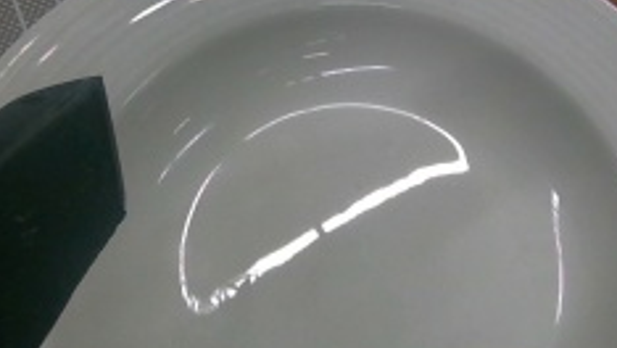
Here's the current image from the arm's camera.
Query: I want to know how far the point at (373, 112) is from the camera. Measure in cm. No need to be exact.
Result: 18 cm
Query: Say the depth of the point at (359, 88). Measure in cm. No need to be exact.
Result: 18 cm
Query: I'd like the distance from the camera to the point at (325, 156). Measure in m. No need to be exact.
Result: 0.17 m
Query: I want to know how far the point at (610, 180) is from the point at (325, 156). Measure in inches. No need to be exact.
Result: 3 in
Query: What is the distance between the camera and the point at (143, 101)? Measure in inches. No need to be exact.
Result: 6 in
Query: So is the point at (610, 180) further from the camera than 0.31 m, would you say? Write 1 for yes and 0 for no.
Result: 0
